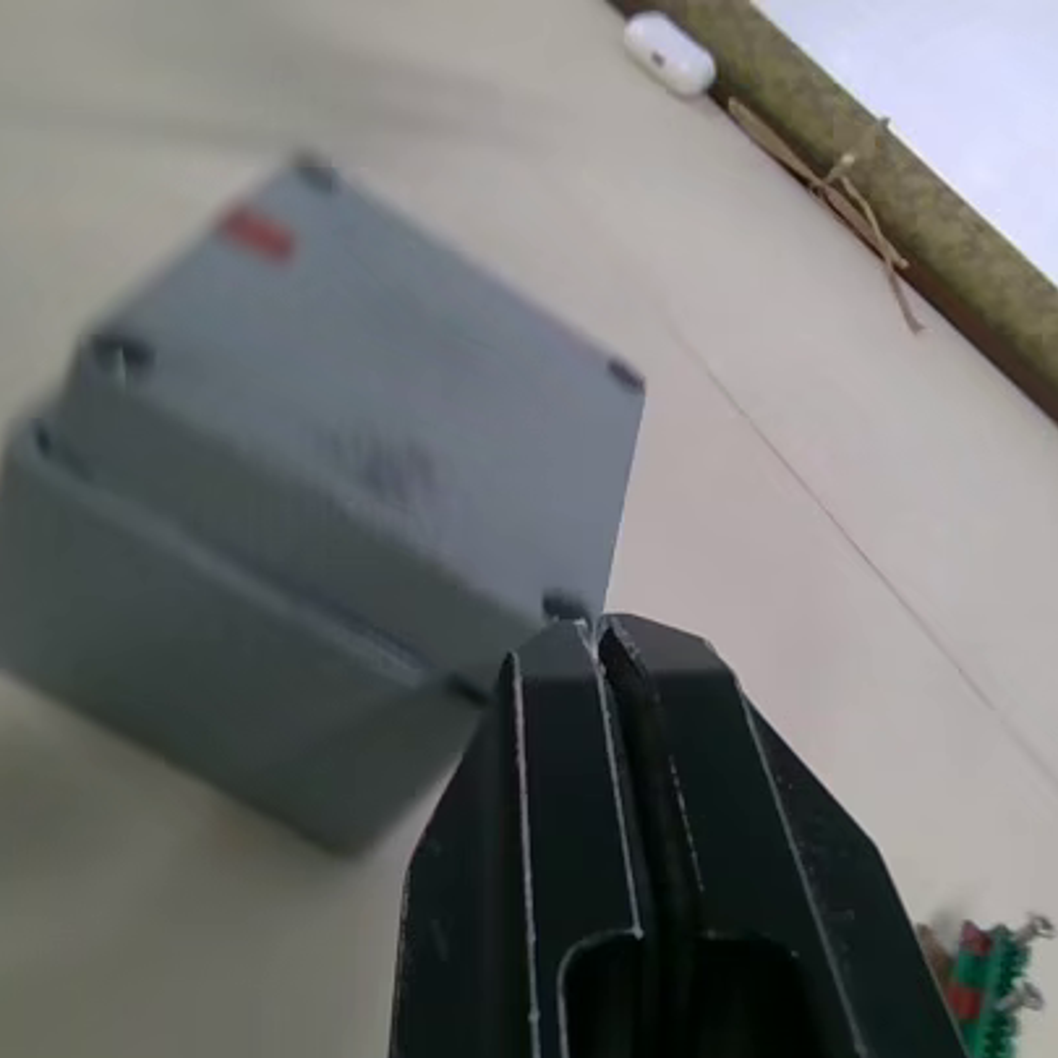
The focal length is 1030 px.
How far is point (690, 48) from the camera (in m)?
0.57
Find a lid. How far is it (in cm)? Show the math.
Pixel: (406, 364)
Edges: (151, 285), (604, 580)
Size in pixels = sqrt((604 - 151)^2 + (580 - 285)^2) = 541 px
Actual size ≈ 6.5 cm
Distance from the camera = focal length * actual size / size in pixels = 1030 * 6.5 / 541 = 12.4 cm
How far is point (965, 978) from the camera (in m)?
0.20
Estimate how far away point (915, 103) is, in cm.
56.8
